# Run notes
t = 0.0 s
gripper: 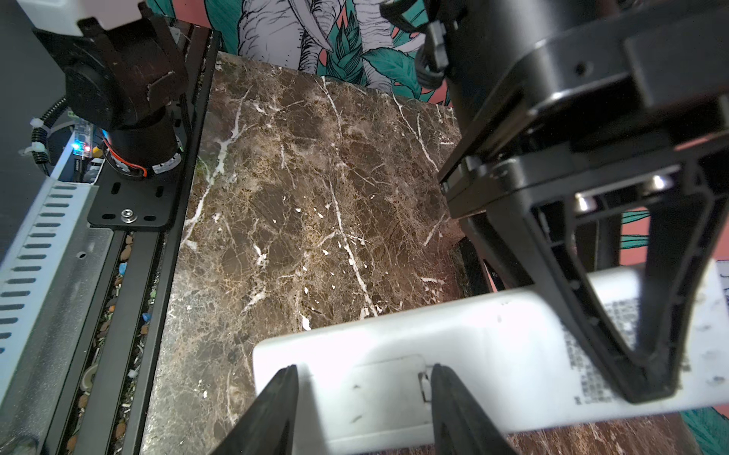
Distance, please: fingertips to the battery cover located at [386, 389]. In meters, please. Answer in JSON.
{"result_m": 0.013}
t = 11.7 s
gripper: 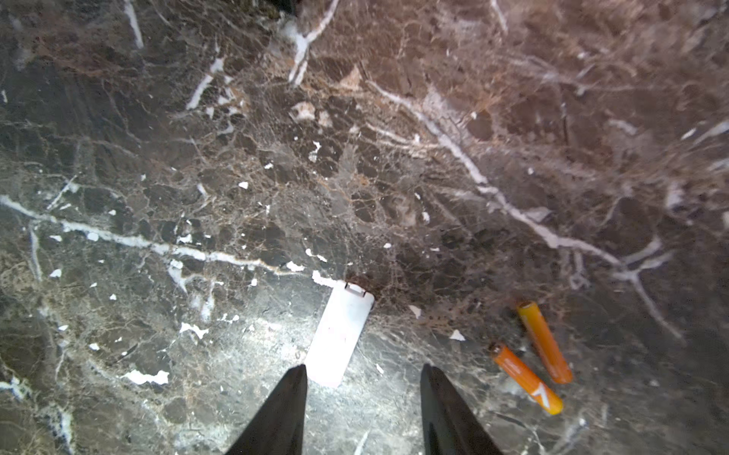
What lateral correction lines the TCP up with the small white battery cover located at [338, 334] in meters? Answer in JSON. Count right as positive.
{"right_m": -0.012}
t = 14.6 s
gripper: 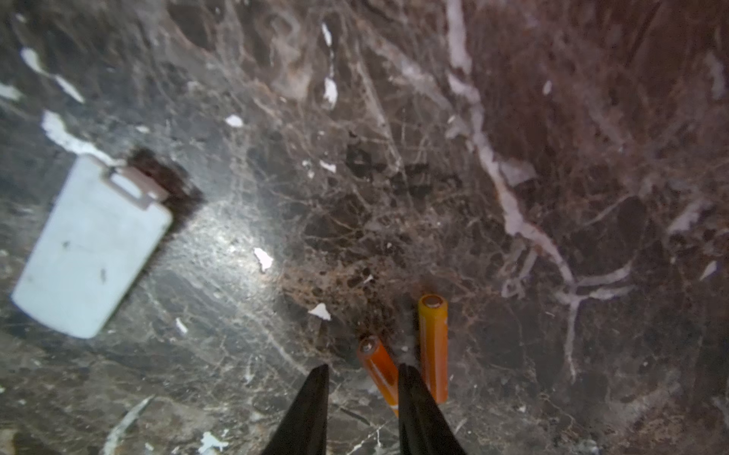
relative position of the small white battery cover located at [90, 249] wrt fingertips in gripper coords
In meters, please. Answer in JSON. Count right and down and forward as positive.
{"right_m": -0.079, "down_m": -0.051, "forward_m": 0.005}
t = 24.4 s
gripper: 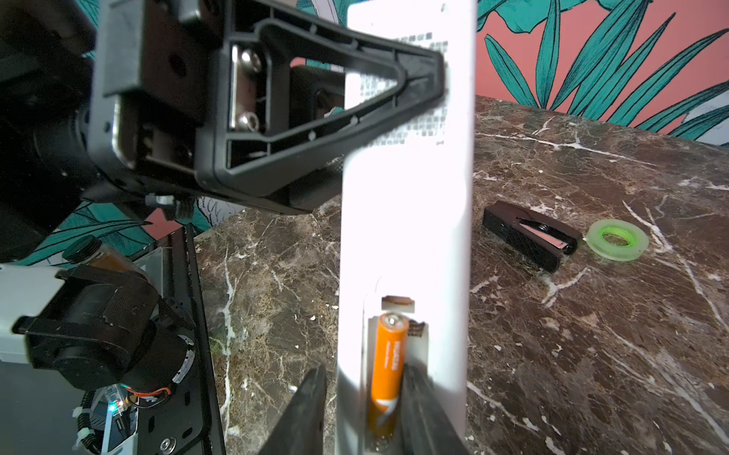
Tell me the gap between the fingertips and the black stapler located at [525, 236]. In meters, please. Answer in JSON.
{"result_m": 0.288}
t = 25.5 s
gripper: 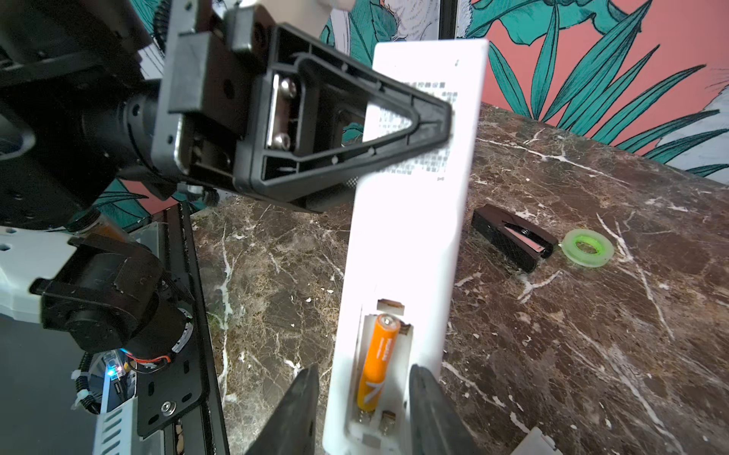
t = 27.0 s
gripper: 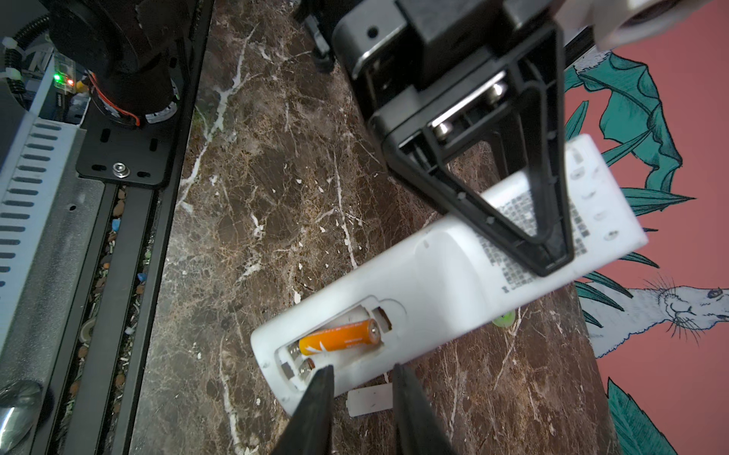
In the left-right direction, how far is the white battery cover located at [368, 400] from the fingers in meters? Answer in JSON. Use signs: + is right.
{"right_m": 0.011}
